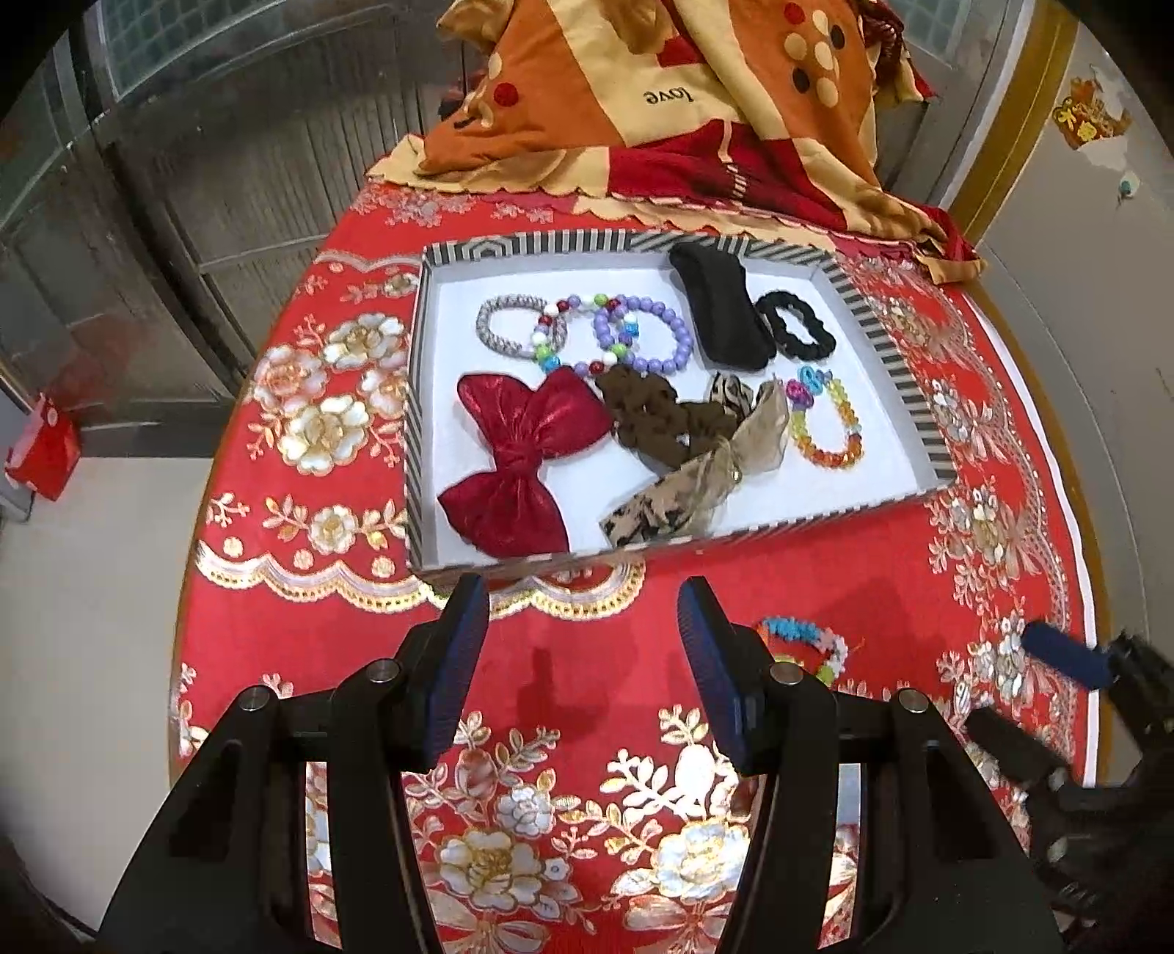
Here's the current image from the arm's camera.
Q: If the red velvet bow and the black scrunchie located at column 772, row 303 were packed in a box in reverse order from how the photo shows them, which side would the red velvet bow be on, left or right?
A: right
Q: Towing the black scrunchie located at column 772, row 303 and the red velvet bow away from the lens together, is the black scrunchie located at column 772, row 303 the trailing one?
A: no
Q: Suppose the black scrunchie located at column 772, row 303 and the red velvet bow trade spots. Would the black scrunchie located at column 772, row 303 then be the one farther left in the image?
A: yes
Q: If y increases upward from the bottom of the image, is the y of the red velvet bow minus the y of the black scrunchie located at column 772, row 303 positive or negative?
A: negative
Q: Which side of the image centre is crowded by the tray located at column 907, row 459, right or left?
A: right
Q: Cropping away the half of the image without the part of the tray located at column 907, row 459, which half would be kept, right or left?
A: right
